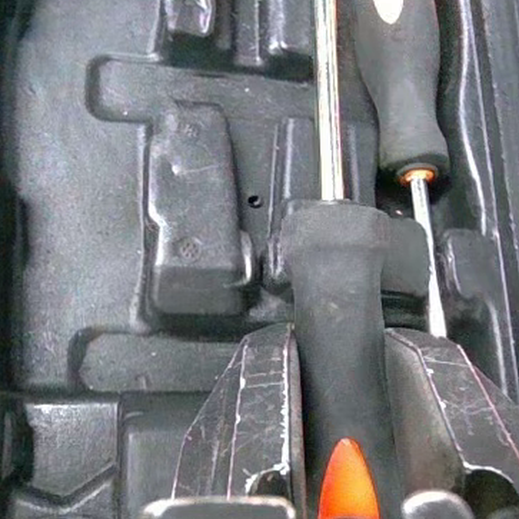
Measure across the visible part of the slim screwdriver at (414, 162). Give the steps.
Physical size ≈ 1.7 cm
Opposite edges: (379, 165), (448, 160)
Size in pixels = √((448 − 379)² + (165 − 160)²) = 69 px
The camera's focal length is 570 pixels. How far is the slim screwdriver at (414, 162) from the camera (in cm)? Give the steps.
Distance = focal length × physical size ÷ size in pixels = 570 × 1.7 ÷ 69 = 14.0 cm
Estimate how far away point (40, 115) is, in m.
0.132
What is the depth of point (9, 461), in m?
0.103
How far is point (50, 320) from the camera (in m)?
0.121
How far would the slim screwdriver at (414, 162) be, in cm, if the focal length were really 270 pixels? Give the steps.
Distance = focal length × physical size ÷ size in pixels = 270 × 1.7 ÷ 69 = 6.7 cm
